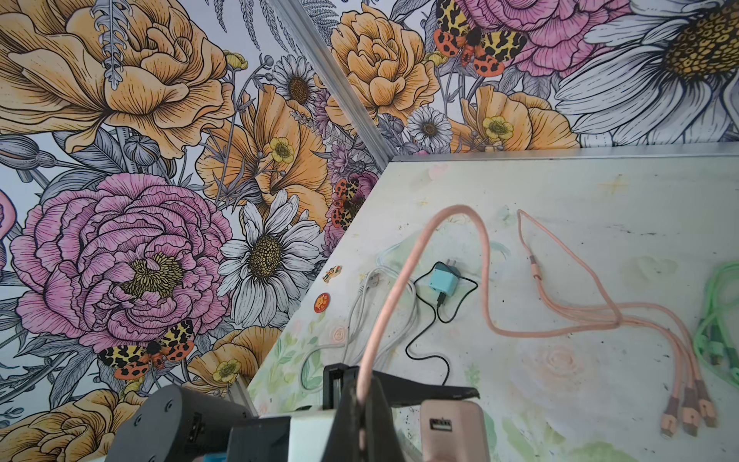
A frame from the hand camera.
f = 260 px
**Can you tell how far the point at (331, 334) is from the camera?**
I'd say 56.9 centimetres.

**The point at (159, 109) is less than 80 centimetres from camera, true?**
yes

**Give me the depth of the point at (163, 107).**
Depth: 48.6 centimetres.

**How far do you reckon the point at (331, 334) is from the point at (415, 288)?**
Around 21.1 centimetres.

